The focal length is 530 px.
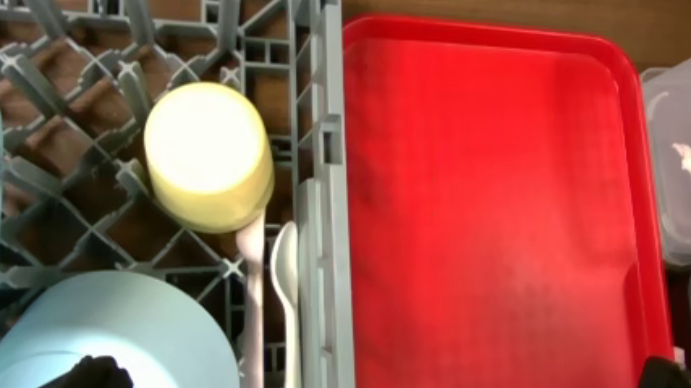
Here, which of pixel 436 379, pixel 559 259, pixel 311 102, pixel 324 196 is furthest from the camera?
pixel 559 259

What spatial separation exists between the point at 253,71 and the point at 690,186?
376mm

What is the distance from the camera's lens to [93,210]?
0.352 metres

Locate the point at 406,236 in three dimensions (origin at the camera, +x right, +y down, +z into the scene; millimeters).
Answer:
(48, 33, 401)

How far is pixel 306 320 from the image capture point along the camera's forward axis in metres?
0.334

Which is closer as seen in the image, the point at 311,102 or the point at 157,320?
the point at 157,320

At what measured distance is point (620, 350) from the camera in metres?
0.430

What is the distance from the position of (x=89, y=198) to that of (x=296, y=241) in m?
0.137

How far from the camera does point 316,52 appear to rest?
13.22 inches

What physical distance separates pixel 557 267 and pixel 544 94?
0.151 meters

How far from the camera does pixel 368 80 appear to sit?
1.350ft

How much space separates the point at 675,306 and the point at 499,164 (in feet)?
0.659

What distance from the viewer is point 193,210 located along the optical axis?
28.5 centimetres

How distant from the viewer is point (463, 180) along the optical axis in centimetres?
41.9

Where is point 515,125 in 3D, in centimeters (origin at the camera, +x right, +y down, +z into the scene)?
(14.5, -5.9, 43.9)

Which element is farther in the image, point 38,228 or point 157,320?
point 38,228

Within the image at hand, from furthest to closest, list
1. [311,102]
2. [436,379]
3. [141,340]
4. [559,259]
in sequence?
1. [559,259]
2. [436,379]
3. [311,102]
4. [141,340]

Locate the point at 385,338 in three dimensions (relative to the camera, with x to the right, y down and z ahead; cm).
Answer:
(3.0, 10.7, 38.5)

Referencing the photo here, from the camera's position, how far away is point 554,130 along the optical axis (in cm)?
44.7

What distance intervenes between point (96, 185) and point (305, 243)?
0.142m

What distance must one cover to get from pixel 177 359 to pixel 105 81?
8.52 inches

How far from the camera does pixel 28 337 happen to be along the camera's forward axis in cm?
22.9

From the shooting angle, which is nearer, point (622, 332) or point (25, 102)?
point (25, 102)
